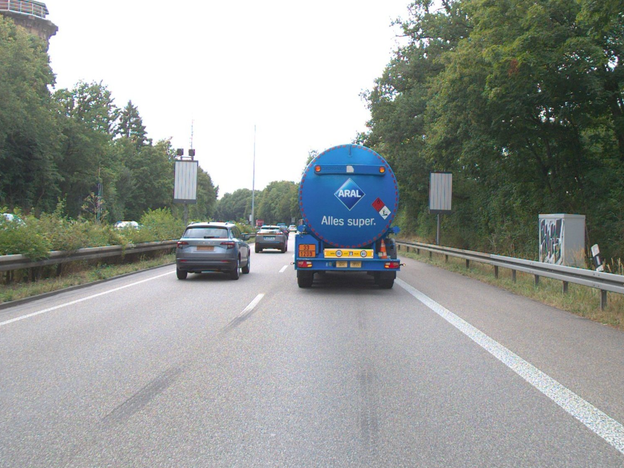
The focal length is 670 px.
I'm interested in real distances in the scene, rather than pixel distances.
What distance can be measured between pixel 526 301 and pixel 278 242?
2519 cm

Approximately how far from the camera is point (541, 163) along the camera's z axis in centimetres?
2510

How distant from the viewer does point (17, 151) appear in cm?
5598

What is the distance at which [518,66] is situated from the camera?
18.4 metres

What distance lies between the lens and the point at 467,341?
885 cm

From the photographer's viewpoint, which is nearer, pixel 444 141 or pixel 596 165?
pixel 596 165

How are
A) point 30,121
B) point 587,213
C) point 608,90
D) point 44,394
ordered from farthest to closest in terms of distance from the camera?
1. point 30,121
2. point 587,213
3. point 608,90
4. point 44,394

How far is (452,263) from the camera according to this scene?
27.6 meters

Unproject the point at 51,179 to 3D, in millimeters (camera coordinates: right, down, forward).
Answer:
(-21683, -4334, 56778)

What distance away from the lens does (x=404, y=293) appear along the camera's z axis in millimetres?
15612

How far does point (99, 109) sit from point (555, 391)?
6460cm

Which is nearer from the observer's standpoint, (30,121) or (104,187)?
(30,121)

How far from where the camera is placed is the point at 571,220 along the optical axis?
18.8 m

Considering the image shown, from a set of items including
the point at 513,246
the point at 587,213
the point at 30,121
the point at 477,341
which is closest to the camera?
the point at 477,341

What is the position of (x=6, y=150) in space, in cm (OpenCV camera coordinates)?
(-2402, -626, 5387)

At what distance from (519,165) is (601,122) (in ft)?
20.2

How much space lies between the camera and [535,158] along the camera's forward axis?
25.7 m

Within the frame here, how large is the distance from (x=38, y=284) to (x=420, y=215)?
46751 millimetres

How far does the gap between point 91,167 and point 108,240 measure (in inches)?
1816

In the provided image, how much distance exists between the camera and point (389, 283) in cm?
1616

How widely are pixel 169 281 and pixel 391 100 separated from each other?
3007 cm

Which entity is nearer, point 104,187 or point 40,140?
point 40,140

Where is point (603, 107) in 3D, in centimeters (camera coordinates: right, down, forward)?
(852, -353, 1913)
